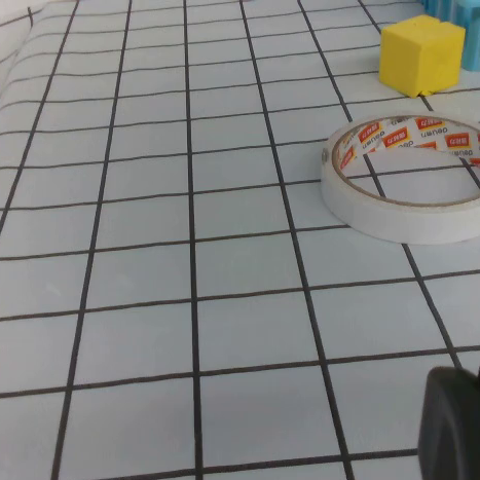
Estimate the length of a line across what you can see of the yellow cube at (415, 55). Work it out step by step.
Physical size: about 4.8 cm
Edges: (380, 52), (460, 60)
Size in pixels = sqrt((460 - 380)^2 + (60 - 52)^2) = 80 px
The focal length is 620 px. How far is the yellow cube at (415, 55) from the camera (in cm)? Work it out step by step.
Depth = focal length * physical size / size in pixels = 620 * 4.8 / 80 = 37.2 cm
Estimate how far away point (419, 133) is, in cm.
34.0
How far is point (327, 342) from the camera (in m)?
0.244
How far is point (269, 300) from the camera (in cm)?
26.5
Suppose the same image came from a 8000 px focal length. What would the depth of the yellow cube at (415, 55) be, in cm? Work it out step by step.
Depth = focal length * physical size / size in pixels = 8000 * 4.8 / 80 = 480.0 cm
